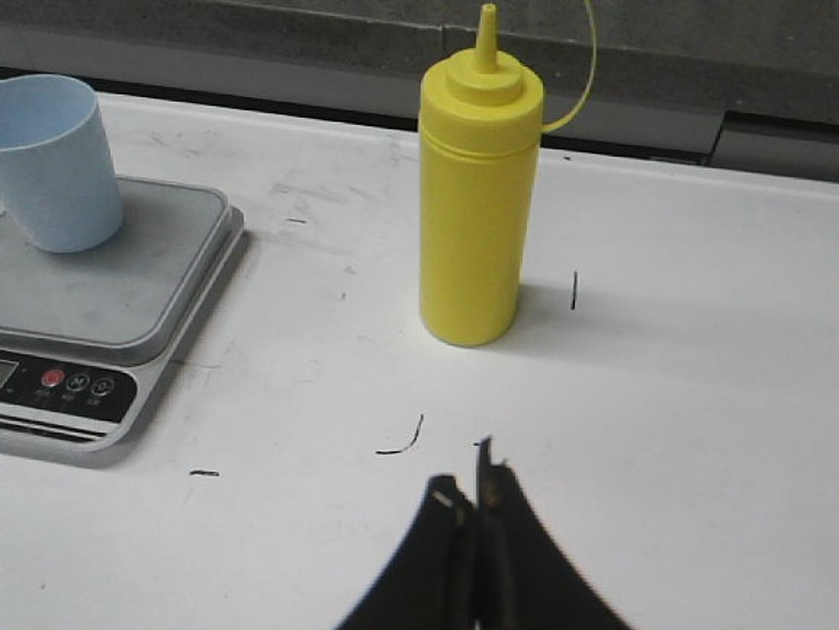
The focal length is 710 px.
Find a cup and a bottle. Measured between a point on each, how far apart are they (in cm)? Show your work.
Cup: at (57, 160), depth ~ 38.6 cm
Bottle: at (478, 196), depth ~ 36.4 cm
Gap in the image plane ~ 22.6 cm
Depth gap = 38.6 - 36.4 = 2.2 cm
Straight-line distance = sqrt(gap in the image plane**2 + depth gap**2) = sqrt(22.6**2 + 2.2**2) = 22.7 cm
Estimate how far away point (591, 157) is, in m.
0.60
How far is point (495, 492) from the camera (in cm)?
10.3
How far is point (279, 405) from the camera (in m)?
0.42
